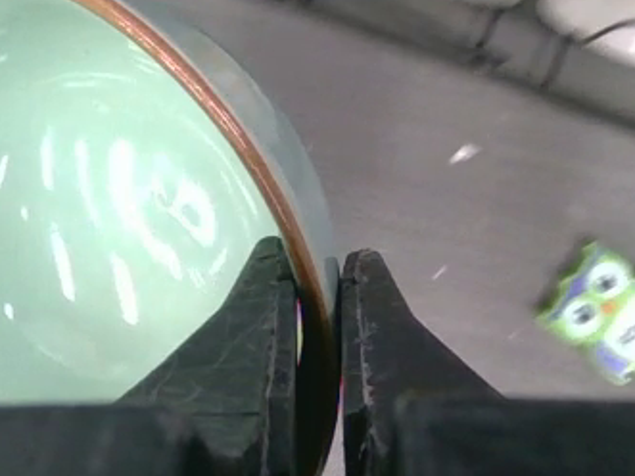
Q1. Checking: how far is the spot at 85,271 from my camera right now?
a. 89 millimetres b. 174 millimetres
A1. b

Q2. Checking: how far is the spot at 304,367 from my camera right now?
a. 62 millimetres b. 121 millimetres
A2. b

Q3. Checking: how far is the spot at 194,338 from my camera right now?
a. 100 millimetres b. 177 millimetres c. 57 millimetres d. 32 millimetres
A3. a

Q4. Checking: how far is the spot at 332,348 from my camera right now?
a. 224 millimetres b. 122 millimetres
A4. b

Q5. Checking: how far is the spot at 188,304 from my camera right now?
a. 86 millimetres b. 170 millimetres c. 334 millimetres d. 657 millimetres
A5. b

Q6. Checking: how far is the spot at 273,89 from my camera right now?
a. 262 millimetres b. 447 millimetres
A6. b

